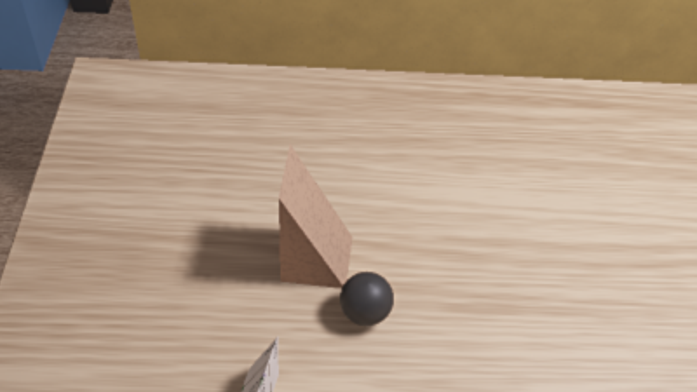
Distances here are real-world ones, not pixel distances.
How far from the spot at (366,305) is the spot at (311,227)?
7 cm
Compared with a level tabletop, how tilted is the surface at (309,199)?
63°
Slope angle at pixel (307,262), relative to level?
90°
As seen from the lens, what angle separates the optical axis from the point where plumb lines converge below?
41°
